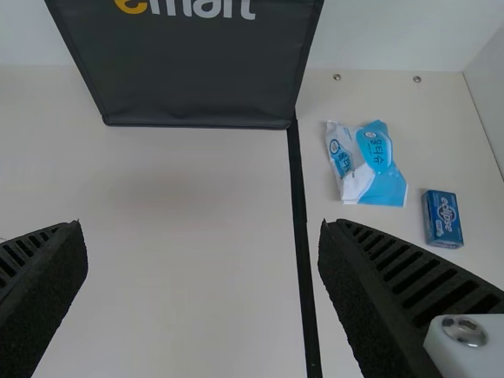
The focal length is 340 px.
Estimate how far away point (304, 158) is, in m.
0.514
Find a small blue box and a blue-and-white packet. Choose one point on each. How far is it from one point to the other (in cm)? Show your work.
Small blue box: at (441, 219), depth ≈ 45.5 cm
Blue-and-white packet: at (366, 166), depth ≈ 44.1 cm
Gap across the image ≈ 12.9 cm
Depth gap = 45.5 - 44.1 = 1.4 cm
Straight-line distance = √(gap across the image² + depth gap²) = √(12.9² + 1.4²) = 13.0 cm
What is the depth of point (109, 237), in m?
0.453
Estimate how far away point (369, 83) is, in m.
0.584
